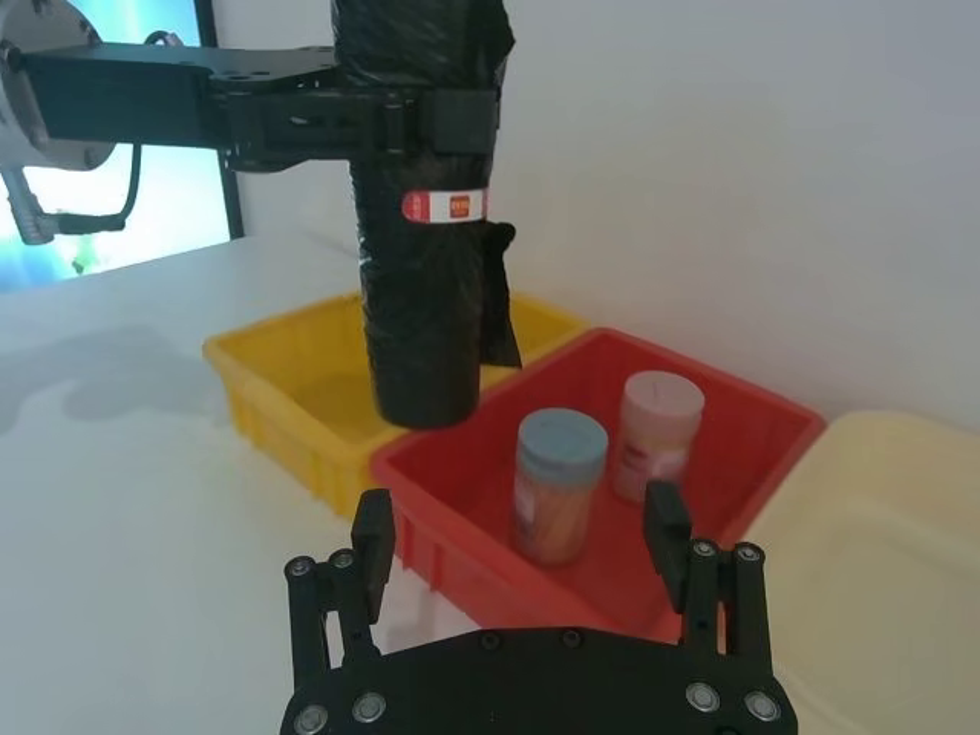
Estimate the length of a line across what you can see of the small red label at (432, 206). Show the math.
True size: about 3.3 cm
Edges: (401, 206), (486, 206)
Size in the image = 486 - 401 = 85 px
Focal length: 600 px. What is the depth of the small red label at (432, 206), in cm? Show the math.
Depth = focal length * true size / size in the image = 600 * 3.3 / 85 = 23.3 cm
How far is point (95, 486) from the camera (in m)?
0.408
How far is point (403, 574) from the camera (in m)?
0.346
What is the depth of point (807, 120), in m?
0.396
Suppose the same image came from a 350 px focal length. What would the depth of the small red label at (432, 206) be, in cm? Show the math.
Depth = focal length * true size / size in the image = 350 * 3.3 / 85 = 13.6 cm
